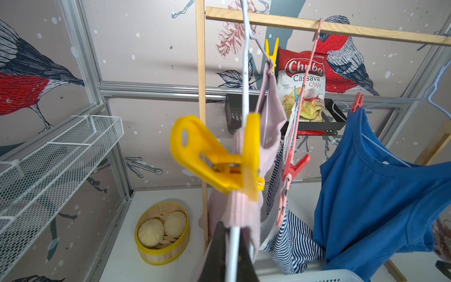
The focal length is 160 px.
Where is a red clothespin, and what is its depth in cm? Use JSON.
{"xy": [357, 104], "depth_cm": 43.2}
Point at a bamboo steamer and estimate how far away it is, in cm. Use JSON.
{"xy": [158, 256], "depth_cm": 44.7}
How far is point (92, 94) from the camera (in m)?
0.483
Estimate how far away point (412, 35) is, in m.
0.273
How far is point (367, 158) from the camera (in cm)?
39.8
